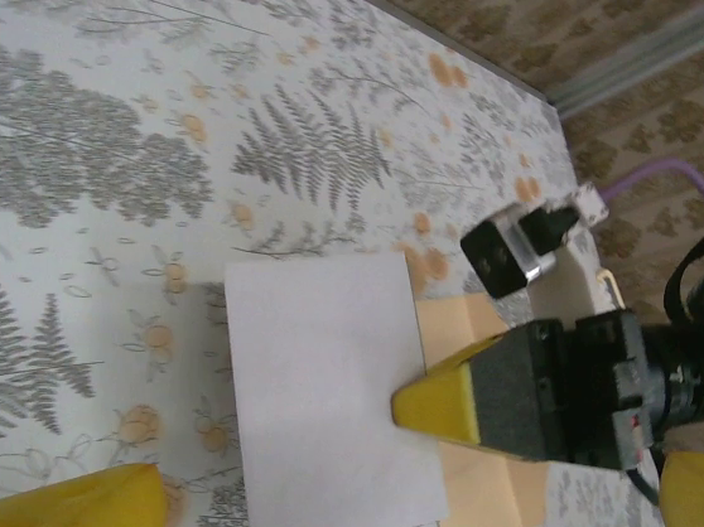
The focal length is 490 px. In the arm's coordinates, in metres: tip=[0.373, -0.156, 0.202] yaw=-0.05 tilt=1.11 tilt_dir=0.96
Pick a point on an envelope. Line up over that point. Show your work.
Envelope: pixel (497, 492)
Going straight down, the gripper lands at: (96, 504)
Gap right in the picture ≈ 0.316 m
Gap up in the picture ≈ 0.012 m
Picture right, in the arm's axes = (cos(yaw), sin(yaw)) = (cos(-0.05), sin(-0.05)) = (0.999, -0.050)
Picture up, in the arm's axes = (-sin(yaw), cos(yaw)) = (0.050, 0.999)
Move = gap right * picture right + gap up * picture up = 0.316 * (0.999, -0.050) + 0.012 * (0.050, 0.999) = (0.316, -0.004) m
Goal = tip + move = (0.373, -0.156) + (0.316, -0.004) = (0.689, -0.160) m
Distance to move = sqrt(0.316^2 + (-0.004)^2) = 0.316 m
Already lined up (within 0.02 m)? 0.316 >= 0.02, so no
